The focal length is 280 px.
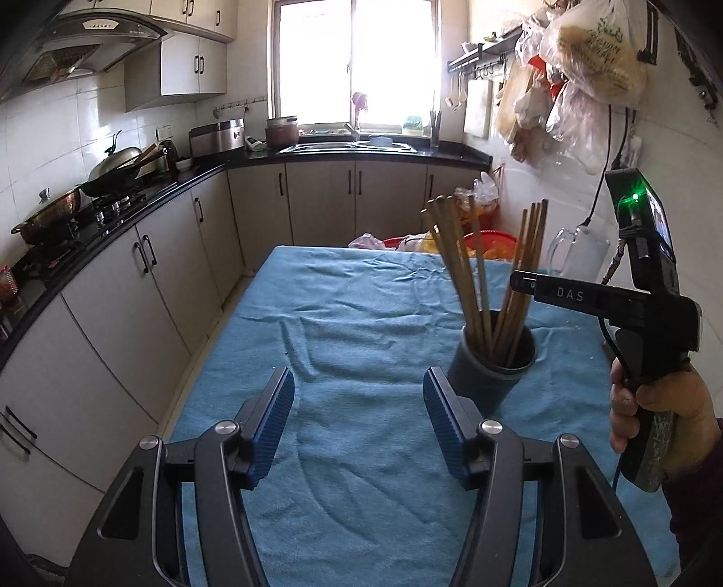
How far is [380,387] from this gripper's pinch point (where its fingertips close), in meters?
0.198

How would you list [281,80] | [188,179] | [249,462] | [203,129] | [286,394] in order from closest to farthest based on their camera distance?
[249,462] < [286,394] < [188,179] < [203,129] < [281,80]

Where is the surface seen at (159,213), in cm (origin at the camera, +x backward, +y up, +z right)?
(-84.4, 34.4, -78.4)

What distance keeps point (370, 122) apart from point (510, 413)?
1.963 m

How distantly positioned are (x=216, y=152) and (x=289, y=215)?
580 millimetres

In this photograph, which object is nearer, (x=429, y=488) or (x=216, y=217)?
(x=429, y=488)

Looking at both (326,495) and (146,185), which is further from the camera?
(146,185)

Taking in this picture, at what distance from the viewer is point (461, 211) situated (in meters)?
1.200

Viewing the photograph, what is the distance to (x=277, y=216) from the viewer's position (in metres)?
1.494

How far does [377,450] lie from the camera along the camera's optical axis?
0.252 metres

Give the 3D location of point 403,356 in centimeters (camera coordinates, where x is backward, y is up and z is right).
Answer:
(-35.4, -7.1, 5.7)

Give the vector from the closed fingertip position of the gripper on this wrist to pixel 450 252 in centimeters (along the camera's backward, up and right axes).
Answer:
(-7.8, 7.3, 7.2)

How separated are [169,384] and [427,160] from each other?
63.39 inches

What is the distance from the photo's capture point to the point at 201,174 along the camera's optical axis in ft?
3.624

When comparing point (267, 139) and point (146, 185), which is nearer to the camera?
point (146, 185)

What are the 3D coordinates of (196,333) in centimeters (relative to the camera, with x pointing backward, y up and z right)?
(-118.7, -16.1, -79.8)

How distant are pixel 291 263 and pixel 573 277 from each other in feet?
1.846

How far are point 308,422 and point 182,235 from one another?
1123mm

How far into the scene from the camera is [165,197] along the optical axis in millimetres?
865

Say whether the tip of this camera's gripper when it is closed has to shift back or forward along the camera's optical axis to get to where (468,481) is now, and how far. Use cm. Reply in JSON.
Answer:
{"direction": "back", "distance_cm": 6.4}

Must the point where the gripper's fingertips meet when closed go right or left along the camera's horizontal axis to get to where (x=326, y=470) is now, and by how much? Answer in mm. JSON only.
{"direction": "left", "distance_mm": 32}

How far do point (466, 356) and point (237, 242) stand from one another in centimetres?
164.9

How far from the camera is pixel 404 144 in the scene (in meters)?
1.517

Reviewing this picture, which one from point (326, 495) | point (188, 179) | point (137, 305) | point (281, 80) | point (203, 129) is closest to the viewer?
point (326, 495)

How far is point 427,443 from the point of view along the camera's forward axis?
0.258m

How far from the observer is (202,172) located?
1.138 m

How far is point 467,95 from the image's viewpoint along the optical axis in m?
1.279
